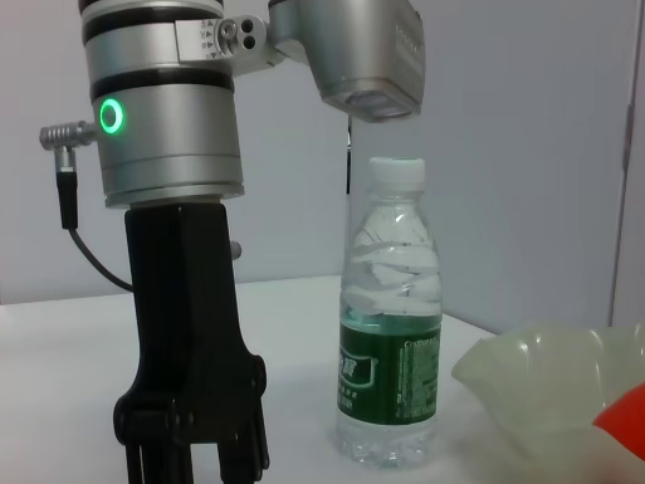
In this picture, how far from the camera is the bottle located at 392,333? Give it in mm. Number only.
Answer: 419
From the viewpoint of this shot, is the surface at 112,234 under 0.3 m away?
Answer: No
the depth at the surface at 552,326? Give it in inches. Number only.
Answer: 20.8
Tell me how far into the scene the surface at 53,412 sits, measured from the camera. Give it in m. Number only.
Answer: 0.510
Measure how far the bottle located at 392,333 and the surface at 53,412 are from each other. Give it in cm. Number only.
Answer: 24.6
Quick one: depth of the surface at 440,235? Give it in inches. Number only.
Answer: 30.7
